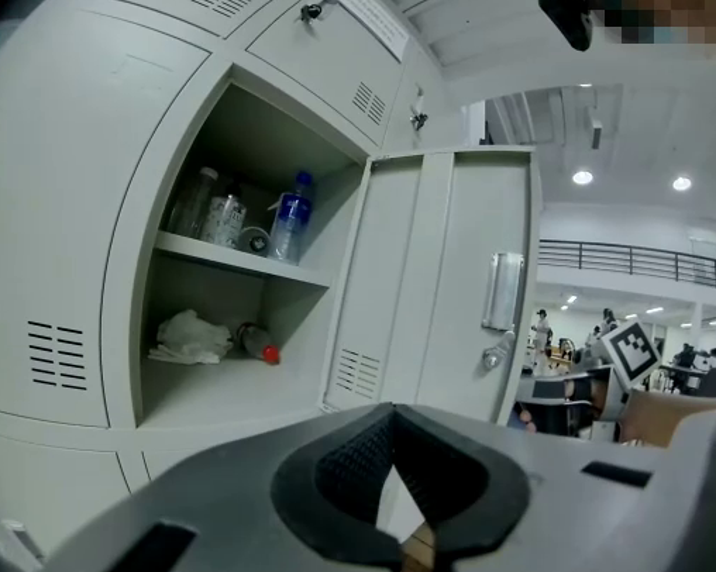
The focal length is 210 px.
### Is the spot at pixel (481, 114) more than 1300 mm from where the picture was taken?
yes

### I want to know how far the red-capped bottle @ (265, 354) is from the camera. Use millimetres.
441 mm, roughly.

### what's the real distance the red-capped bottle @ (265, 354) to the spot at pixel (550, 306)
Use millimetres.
That's roughly 6731 mm.

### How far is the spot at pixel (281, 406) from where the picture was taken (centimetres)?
It's roughly 29.4 cm from the lens.

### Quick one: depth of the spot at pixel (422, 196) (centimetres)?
It's about 28.5 cm away.

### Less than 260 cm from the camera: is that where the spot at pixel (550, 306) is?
no

